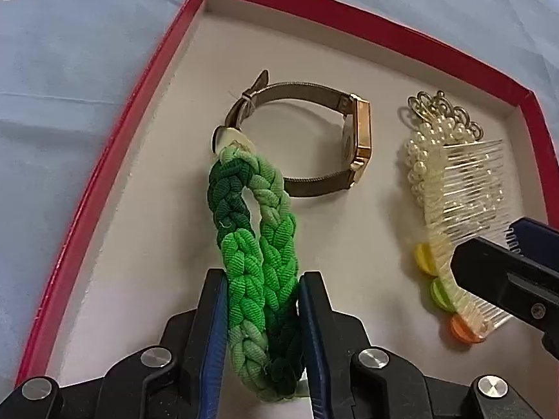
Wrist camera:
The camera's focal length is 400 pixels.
Grasp planning: width of the green braid?
Answer:
The green braid: about 2.3 cm.
Depth reading at the green braid?
Answer:
About 11.9 cm.
